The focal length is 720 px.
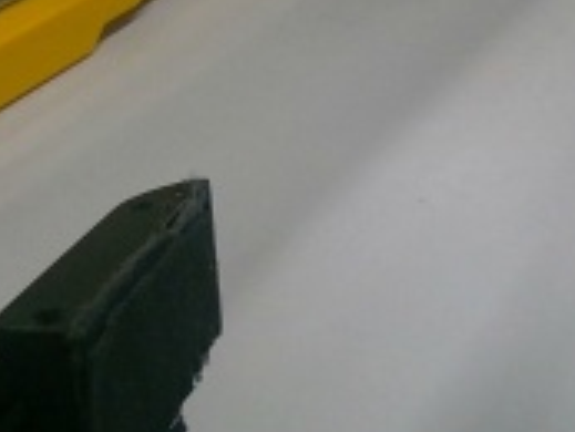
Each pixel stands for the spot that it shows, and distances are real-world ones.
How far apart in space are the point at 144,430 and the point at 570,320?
0.150 meters

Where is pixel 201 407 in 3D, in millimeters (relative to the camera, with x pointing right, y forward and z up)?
(-21, 195, -49)

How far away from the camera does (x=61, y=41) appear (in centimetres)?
27.4

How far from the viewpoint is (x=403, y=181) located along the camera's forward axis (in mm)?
236

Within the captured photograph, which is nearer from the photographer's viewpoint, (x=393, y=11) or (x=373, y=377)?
(x=373, y=377)

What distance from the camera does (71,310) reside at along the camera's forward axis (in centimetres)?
7.5

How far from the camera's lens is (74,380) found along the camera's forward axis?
2.88 inches

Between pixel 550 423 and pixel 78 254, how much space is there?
14.1 centimetres

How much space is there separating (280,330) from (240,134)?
0.258 feet

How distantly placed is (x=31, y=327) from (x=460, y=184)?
181mm

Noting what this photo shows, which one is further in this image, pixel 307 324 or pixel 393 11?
pixel 393 11

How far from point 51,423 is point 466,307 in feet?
0.491

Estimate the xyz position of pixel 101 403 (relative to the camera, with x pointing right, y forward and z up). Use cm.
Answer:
(-1.8, 7.6, -1.8)

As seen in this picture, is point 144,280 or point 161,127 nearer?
point 144,280

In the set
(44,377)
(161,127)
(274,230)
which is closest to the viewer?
(44,377)

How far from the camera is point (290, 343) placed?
0.668 feet

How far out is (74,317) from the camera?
74mm

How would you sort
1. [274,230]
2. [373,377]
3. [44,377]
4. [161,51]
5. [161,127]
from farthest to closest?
1. [161,51]
2. [161,127]
3. [274,230]
4. [373,377]
5. [44,377]

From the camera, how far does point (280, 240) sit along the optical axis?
0.225 metres

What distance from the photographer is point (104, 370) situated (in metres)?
0.076

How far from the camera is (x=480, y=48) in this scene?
0.904ft

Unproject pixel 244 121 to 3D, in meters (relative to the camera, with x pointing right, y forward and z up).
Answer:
(-0.014, 0.259, 0.033)

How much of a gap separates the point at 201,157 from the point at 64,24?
7.3cm
